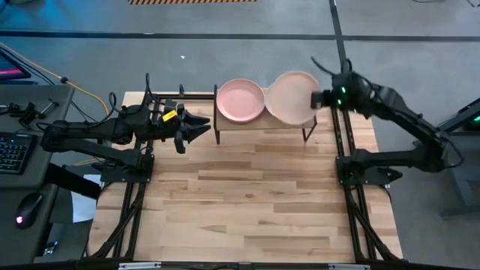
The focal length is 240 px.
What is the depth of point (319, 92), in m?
0.74
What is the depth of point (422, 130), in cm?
62.7
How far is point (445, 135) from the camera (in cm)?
63.5
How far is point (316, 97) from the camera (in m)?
0.74
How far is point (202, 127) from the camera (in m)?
0.69
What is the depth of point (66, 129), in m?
0.68
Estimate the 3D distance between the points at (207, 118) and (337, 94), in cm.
41.3
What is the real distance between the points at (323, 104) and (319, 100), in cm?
2.5
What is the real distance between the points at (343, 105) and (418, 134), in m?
0.21
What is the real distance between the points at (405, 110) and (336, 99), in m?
0.19
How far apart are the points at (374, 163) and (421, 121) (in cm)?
27.3
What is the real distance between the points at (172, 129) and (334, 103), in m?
0.51
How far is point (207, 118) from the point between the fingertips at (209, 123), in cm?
1.8
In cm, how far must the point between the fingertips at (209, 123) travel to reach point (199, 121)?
3.6
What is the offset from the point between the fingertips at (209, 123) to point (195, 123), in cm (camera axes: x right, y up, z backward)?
-4.5, 0.1, -1.6
